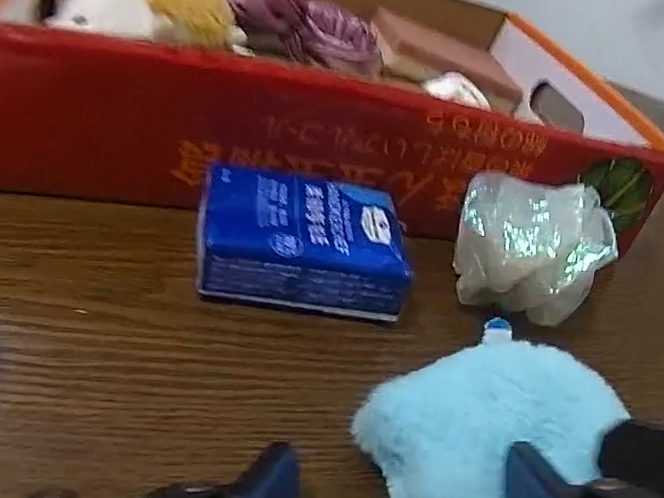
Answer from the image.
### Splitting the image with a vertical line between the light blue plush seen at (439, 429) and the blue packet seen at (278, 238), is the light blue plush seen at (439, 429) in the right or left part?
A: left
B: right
B: right

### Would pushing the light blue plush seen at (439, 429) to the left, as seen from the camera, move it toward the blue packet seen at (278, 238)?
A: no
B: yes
B: yes

